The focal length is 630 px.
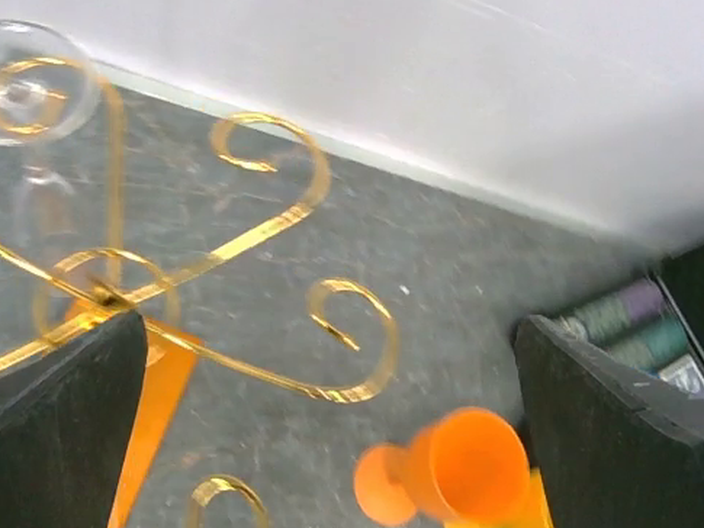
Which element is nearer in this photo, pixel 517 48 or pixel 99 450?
pixel 99 450

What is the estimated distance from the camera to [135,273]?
0.601 meters

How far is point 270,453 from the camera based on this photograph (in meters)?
0.581

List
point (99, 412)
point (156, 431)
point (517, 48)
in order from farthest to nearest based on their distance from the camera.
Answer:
point (517, 48) → point (156, 431) → point (99, 412)

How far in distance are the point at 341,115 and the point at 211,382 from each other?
0.341m

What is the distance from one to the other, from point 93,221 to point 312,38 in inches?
11.24

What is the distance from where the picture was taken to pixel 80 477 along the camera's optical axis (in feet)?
0.358

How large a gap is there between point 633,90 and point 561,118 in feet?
0.258

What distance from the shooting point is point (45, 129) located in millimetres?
279

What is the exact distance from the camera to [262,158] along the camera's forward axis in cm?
70.5

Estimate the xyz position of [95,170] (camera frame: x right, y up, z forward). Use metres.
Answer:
(-0.260, 0.095, 0.626)

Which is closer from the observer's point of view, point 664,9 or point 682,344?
point 664,9

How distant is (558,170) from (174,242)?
472 mm

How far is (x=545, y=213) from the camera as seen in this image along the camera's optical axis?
83.7 cm

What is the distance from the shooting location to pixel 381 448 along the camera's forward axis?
24.44 inches

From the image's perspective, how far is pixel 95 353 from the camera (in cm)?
11.7

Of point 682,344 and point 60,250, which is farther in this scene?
point 682,344

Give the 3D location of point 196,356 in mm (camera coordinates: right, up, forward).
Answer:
(-145, -85, 582)

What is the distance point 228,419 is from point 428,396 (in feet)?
0.696

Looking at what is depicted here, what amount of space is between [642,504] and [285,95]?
671 mm

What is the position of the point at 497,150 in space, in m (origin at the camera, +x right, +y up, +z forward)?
(0.175, 0.139, 0.761)

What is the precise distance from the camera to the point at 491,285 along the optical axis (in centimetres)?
75.2

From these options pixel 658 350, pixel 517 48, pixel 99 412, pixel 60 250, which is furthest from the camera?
pixel 658 350
